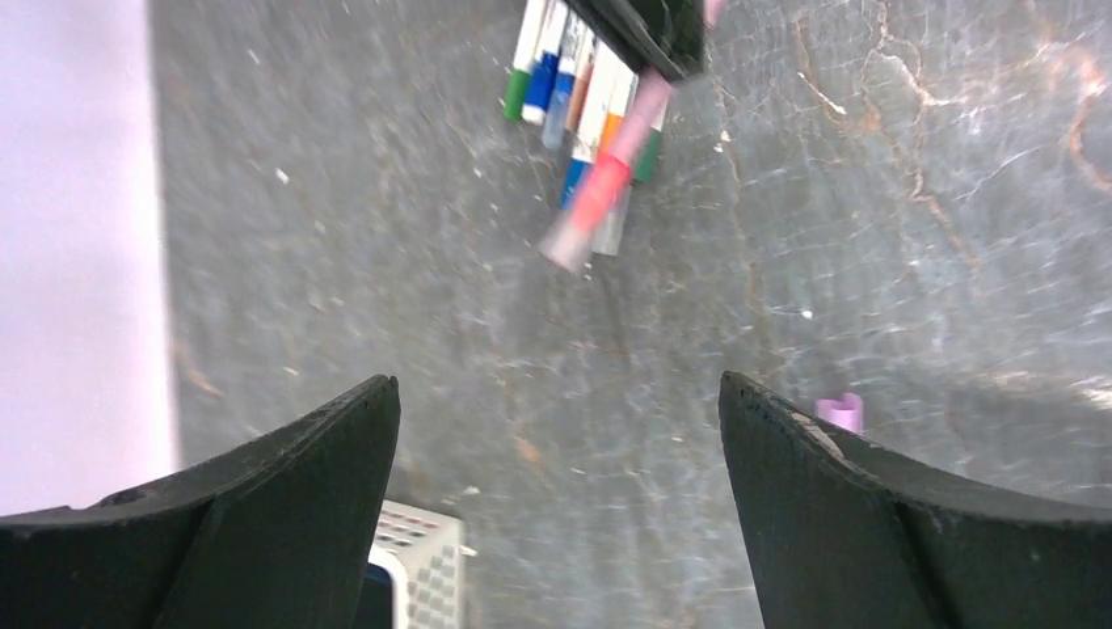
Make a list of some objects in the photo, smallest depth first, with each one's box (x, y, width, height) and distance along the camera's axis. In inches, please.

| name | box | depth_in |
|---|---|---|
| blue marker | [542, 16, 47, 135] | 12.9 |
| blue marker | [561, 41, 63, 167] | 13.0 |
| blue marker | [522, 0, 47, 126] | 13.2 |
| green marker | [633, 104, 33, 78] | 13.3 |
| orange marker | [591, 66, 46, 190] | 13.7 |
| green marker | [504, 0, 45, 121] | 14.0 |
| white plastic basket | [368, 501, 96, 128] | 14.2 |

